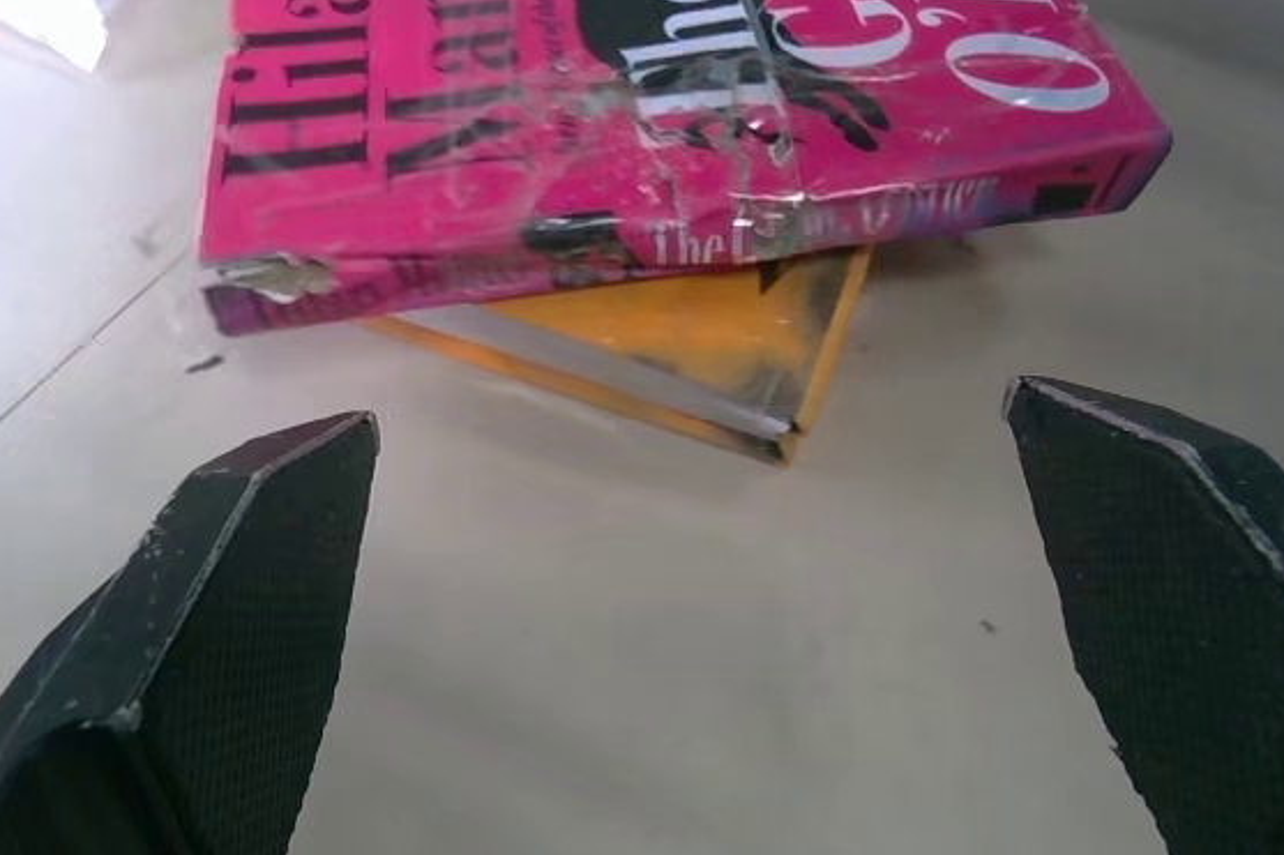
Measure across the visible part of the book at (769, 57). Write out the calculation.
Actual size ≈ 19.8 cm
Edge pixels: (216, 114), (1090, 24)
Size in pixels = √((1090 - 216)² + (114 - 24)²) = 879 px
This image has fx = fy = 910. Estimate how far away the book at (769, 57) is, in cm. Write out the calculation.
Depth = focal length × actual size / size in pixels = 910 × 19.8 / 879 = 20.5 cm
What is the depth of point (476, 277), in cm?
18.6
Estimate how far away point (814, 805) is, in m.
0.155
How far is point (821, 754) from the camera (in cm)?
16.0
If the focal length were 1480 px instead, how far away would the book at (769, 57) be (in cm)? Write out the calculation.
Depth = focal length × actual size / size in pixels = 1480 × 19.8 / 879 = 33.3 cm
